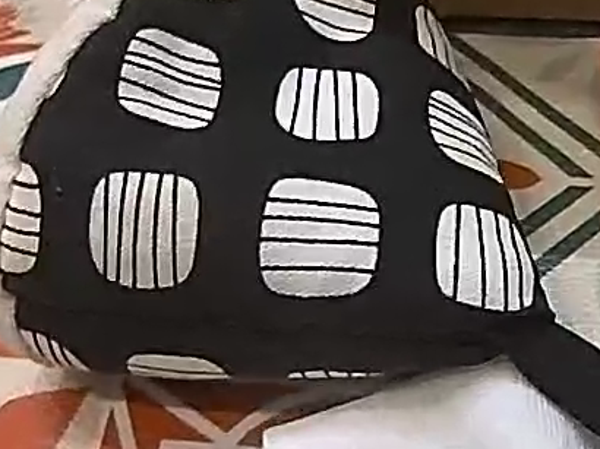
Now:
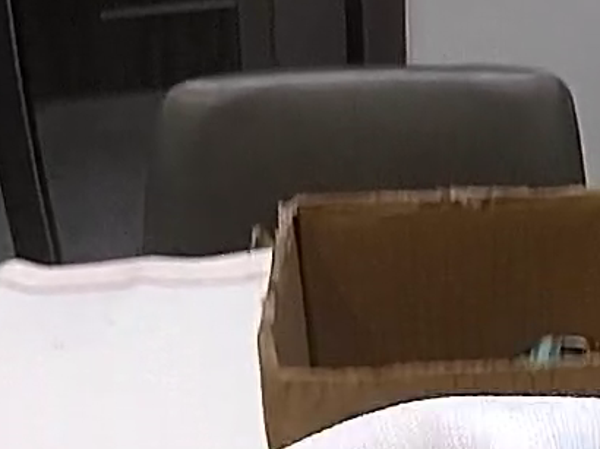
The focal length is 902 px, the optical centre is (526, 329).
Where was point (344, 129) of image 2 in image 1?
out of view
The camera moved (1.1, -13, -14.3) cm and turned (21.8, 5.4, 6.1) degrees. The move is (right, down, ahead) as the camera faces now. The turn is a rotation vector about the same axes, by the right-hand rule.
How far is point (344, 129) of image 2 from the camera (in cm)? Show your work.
In image 1: out of view, so can't triangulate
Estimated depth ≈ 72.5 cm
